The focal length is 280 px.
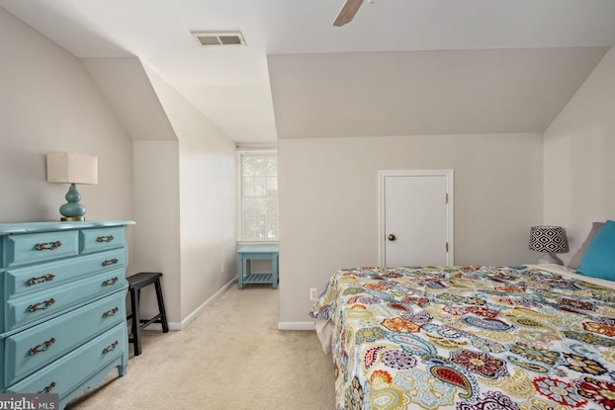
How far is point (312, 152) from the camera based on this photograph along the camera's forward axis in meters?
2.97

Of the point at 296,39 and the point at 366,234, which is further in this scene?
the point at 366,234

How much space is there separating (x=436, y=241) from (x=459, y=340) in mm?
2017

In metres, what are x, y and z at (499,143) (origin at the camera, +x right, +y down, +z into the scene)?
(2.00, -0.64, 2.89)

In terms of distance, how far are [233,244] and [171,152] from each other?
2.31 m

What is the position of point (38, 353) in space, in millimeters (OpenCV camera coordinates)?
(-1438, 791, 1471)

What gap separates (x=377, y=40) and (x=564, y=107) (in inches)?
79.5

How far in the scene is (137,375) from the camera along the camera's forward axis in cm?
214

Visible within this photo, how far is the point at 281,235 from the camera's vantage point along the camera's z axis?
117 inches

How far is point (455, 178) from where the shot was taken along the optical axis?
292 cm

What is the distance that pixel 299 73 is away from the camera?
7.87 feet

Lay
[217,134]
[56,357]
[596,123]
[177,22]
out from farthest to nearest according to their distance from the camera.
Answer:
1. [217,134]
2. [596,123]
3. [177,22]
4. [56,357]

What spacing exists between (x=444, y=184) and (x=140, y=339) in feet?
11.2

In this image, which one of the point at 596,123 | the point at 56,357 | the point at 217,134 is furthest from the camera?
the point at 217,134

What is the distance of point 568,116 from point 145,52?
3.78 m

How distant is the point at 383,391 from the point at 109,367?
2.07 metres

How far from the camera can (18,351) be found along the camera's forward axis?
138 cm

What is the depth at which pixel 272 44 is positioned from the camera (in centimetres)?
213

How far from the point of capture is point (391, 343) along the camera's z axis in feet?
3.42

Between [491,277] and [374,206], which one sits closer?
[491,277]

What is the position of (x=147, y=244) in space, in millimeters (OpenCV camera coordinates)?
(-1714, 425, 2962)

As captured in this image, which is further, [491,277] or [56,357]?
[491,277]

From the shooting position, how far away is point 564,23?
6.30ft
